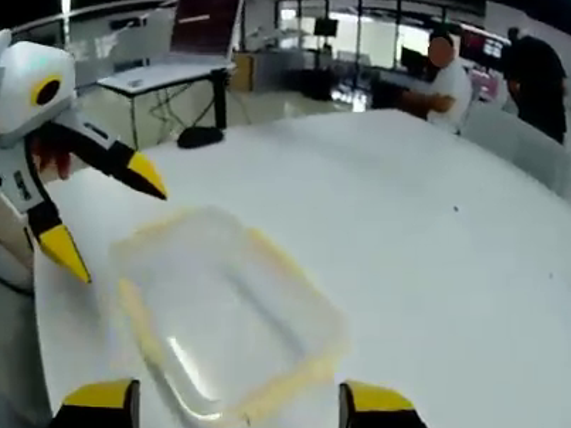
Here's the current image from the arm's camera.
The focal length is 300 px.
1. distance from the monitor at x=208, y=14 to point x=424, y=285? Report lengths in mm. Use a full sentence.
The Euclidean distance from the monitor at x=208, y=14 to point x=424, y=285 measures 774 mm.
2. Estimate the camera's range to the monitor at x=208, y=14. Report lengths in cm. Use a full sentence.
The monitor at x=208, y=14 lies at roughly 65.0 cm from the camera.
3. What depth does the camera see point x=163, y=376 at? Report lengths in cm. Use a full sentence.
Point x=163, y=376 lies at roughly 18.9 cm from the camera.
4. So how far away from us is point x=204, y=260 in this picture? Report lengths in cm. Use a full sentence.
Point x=204, y=260 lies at roughly 30.3 cm from the camera.
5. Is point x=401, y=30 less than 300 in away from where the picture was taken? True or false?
true
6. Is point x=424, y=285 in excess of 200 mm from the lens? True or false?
true
